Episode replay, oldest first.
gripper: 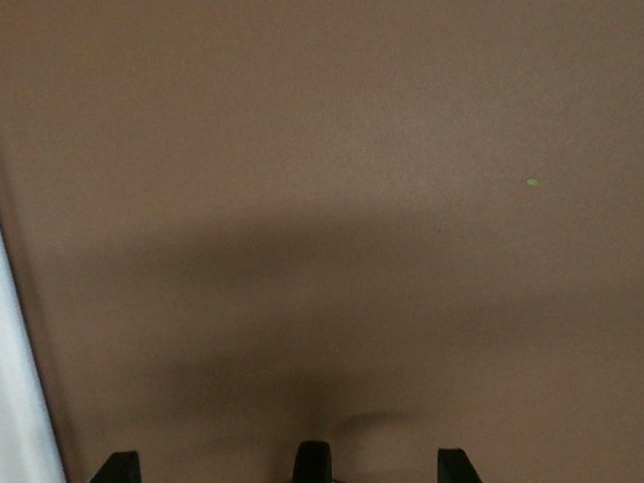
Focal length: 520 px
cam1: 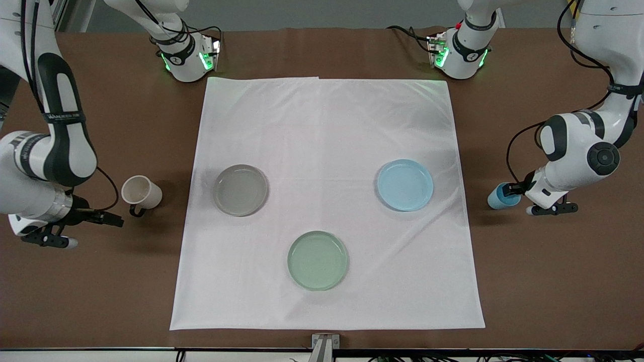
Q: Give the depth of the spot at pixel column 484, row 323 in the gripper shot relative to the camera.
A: 27.7 cm
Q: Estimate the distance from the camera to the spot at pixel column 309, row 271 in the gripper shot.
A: 28.3 cm
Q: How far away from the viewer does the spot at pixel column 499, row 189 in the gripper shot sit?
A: 27.2 cm
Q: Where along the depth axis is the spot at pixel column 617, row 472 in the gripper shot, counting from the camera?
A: 27.7 cm
